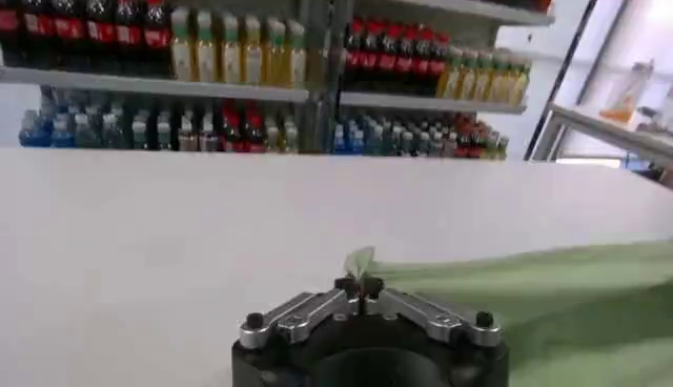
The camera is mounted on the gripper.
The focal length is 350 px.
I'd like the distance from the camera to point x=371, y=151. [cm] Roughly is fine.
140cm
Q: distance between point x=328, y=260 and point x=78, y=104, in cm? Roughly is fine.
126cm
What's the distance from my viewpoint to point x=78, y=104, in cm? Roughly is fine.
117cm
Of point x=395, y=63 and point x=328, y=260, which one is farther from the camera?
Point x=395, y=63
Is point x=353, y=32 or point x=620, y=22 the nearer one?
Point x=353, y=32
